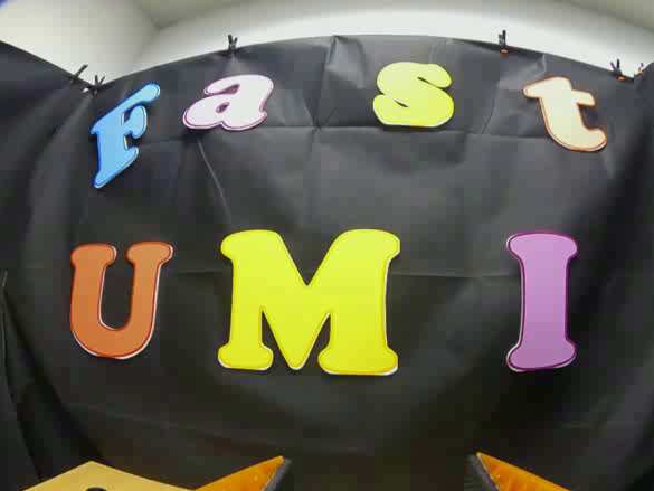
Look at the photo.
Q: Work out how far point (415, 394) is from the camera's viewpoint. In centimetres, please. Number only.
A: 50.8
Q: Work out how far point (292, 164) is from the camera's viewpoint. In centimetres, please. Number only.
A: 61.9
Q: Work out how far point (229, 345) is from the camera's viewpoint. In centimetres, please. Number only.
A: 56.2
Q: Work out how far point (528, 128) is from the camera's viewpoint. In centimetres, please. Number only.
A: 61.1
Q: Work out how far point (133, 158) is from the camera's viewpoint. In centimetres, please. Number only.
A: 66.5
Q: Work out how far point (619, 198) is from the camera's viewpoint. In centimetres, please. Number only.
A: 54.9
